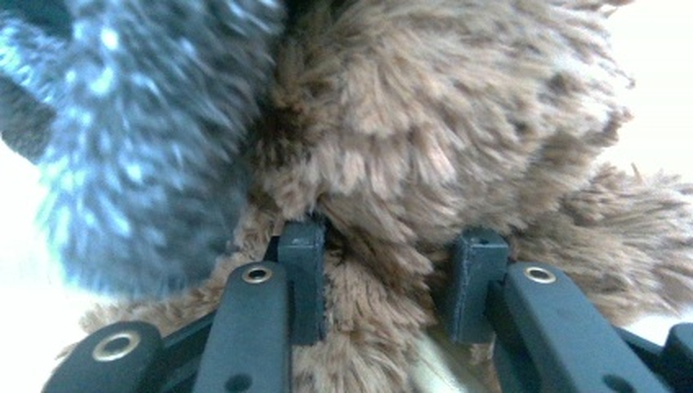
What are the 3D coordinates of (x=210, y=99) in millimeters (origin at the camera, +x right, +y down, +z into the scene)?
(-29, -21, 76)

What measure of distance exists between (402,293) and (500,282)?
2.3 centimetres

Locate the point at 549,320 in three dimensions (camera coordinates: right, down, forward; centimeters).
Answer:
(3.4, 2.1, 5.9)

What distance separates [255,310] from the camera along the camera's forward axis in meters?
0.06

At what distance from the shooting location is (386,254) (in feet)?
0.27

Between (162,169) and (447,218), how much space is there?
2.42 inches

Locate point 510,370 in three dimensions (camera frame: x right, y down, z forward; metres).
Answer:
(0.031, 0.033, 0.066)

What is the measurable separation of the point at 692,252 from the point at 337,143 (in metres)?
0.10

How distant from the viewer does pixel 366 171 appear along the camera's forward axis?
0.07 meters

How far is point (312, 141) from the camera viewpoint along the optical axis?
3.03 inches

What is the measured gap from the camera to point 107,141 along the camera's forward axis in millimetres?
71

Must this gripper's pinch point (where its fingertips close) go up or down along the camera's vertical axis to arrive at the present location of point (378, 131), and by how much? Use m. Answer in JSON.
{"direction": "up", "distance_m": 0.020}

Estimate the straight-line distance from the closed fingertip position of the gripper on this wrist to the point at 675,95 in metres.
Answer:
0.19

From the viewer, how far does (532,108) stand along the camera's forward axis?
71mm

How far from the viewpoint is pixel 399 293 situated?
0.09m

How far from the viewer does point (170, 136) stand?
0.07 m

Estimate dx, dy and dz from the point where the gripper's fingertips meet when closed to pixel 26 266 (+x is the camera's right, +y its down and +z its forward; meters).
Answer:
(-0.190, 0.033, 0.088)

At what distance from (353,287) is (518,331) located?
1.44 inches

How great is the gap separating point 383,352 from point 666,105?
200 mm

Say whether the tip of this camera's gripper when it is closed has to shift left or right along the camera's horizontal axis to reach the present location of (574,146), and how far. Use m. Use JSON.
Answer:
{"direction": "right", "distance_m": 0.041}

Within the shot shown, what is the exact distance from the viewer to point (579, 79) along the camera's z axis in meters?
0.07

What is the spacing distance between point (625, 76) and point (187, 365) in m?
0.11
